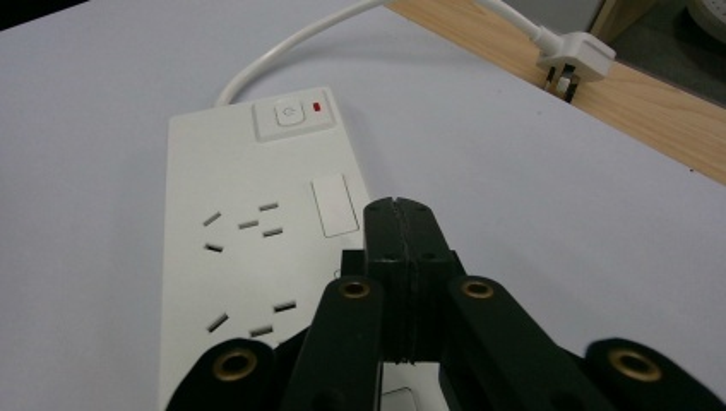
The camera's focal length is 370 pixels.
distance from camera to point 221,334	0.12 metres
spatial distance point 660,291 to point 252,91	0.24 metres
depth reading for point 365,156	0.20 metres
